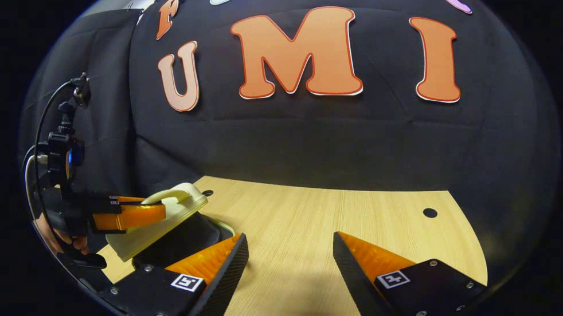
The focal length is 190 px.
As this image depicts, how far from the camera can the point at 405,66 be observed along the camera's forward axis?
0.348 m

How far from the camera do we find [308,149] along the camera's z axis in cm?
60.0

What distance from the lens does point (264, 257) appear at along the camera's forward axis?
1.389 feet

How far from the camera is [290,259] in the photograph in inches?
16.12

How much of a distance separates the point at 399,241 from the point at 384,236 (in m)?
0.052

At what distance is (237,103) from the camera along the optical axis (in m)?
0.583

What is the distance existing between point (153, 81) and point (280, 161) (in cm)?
76.9

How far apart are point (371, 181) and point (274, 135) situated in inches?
15.13

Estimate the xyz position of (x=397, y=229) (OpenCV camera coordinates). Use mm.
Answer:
(344, 244, 432)

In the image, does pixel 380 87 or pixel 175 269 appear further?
pixel 380 87

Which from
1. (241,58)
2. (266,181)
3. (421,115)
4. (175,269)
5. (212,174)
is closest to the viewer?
(175,269)

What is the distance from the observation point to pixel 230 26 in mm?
438

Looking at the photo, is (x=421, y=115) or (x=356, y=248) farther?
(x=421, y=115)

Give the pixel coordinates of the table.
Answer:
(319, 232)

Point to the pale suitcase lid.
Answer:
(176,216)

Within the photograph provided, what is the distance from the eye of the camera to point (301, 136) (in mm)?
580

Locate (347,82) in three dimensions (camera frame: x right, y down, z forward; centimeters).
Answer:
(17.7, -23.1, 43.4)

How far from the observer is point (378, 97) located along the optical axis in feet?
1.406

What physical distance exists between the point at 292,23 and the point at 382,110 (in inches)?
15.17
